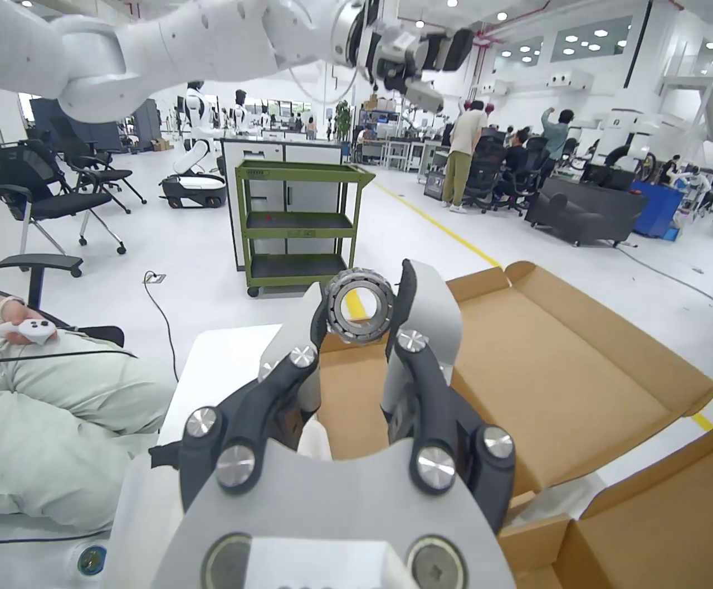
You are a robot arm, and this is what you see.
Prompt: Compute the depth of pixel 381,182 in camera coordinates. Use centimeters.
Response: 433cm

Prompt: I'd like the distance from the camera to pixel 466,223. Use centimeters.
Response: 296cm

Prompt: Between pixel 469,384 and pixel 533,554, which is nearer the lens?
Response: pixel 533,554

Prompt: Camera-to-pixel 263,100 range (centimeters)?
Response: 460cm

